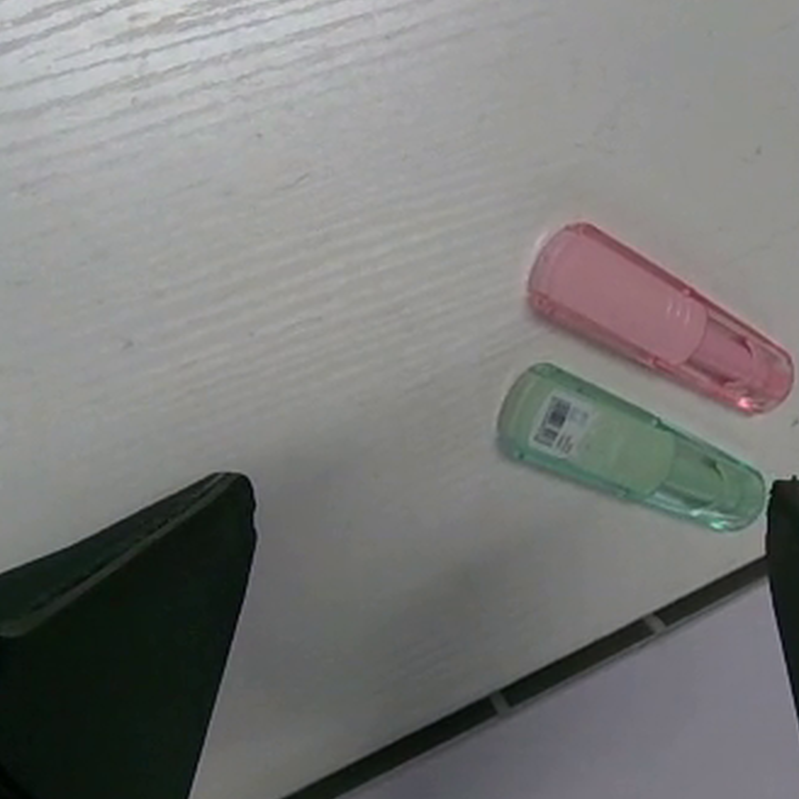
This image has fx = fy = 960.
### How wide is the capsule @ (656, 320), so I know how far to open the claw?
Close to 0.026 m.

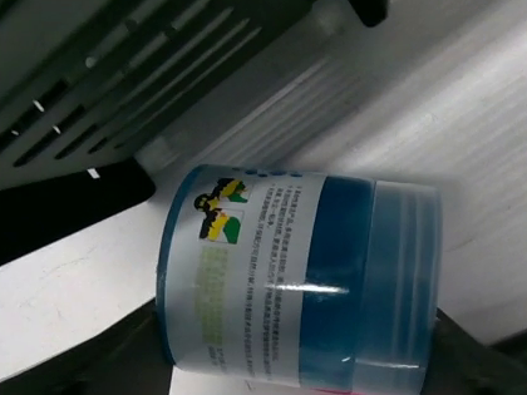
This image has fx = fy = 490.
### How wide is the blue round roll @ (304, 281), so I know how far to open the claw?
Close to 0.070 m.

